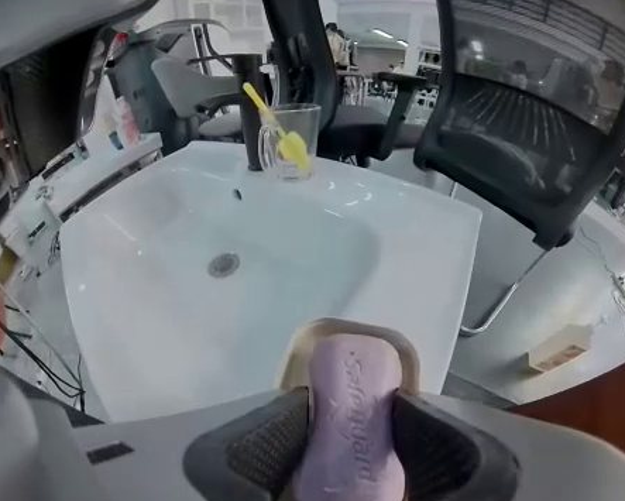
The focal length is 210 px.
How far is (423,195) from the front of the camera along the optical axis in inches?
10.25

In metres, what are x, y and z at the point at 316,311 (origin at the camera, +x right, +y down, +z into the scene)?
(0.004, 0.084, 0.289)

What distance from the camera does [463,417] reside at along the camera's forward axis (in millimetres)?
52

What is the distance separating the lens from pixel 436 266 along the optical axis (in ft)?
0.598

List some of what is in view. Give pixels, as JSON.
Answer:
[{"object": "beige soap dish", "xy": [305, 343]}]

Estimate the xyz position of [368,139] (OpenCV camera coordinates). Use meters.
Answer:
(0.168, -0.363, 0.648)

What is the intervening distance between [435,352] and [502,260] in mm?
998

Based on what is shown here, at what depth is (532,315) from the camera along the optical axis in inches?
21.64

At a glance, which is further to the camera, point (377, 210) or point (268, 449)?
point (377, 210)

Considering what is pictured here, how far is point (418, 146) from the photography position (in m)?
0.532

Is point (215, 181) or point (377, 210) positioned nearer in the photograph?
point (377, 210)

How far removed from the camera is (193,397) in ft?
0.757

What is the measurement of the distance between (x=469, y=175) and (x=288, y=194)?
43.8 cm

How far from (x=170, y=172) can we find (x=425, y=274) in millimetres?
539

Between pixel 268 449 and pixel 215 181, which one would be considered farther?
pixel 215 181

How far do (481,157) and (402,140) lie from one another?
0.999ft

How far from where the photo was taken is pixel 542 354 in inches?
15.68

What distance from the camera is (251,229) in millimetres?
379
